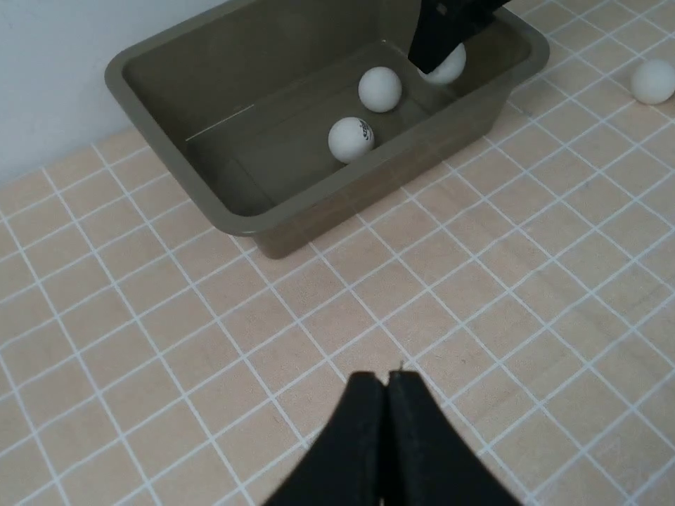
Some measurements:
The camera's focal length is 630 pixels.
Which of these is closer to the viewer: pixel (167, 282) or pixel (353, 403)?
Pixel (353, 403).
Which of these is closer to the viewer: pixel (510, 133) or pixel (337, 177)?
Pixel (337, 177).
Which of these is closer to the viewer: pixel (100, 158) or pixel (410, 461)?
Pixel (410, 461).
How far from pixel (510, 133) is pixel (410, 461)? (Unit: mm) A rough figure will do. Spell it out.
Five hundred thirty-nine millimetres.
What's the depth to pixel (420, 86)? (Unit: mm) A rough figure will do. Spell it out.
Six hundred nineteen millimetres.
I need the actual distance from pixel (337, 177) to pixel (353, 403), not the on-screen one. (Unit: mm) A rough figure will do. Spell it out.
Three hundred forty-eight millimetres.
